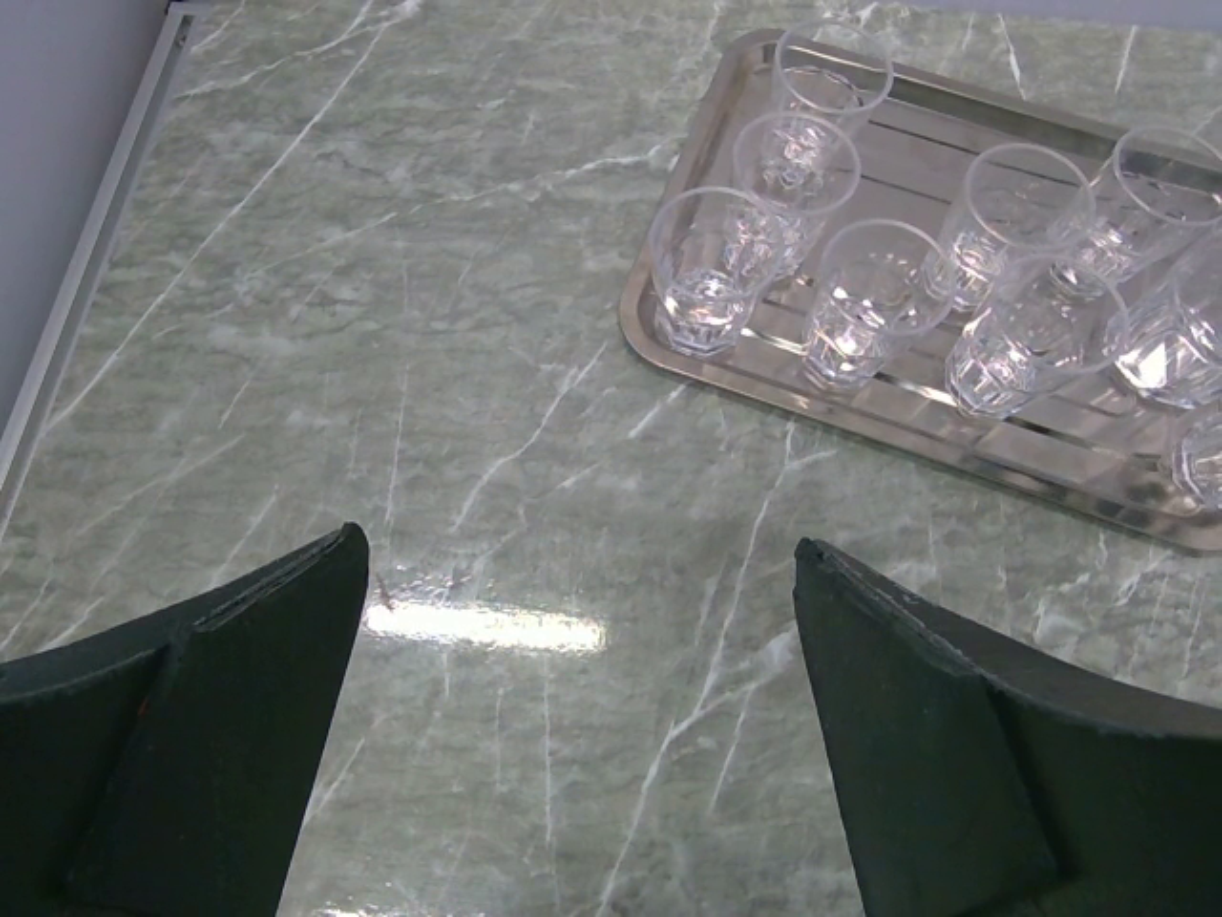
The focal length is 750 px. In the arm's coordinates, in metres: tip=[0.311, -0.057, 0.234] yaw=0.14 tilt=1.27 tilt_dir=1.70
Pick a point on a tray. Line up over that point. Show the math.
Tray: at (1079, 449)
Going straight down, the gripper lands at: (576, 675)
Error right in the picture ≈ 0.264 m
Error up in the picture ≈ 0.120 m
Picture right, in the arm's axes = (cos(yaw), sin(yaw)) = (cos(0.14), sin(0.14)) = (0.990, 0.140)
Picture up, in the arm's axes = (-sin(yaw), cos(yaw)) = (-0.140, 0.990)
Move = error right × picture right + error up × picture up = 0.264 × (0.990, 0.140) + 0.120 × (-0.140, 0.990) = (0.245, 0.156) m
Goal = tip + move = (0.311, -0.057) + (0.245, 0.156) = (0.556, 0.099) m
Length of the move = √(0.245² + 0.156²) = 0.290 m
Lined up before the move (within 0.02 m)? 0.290 ≥ 0.02, so no
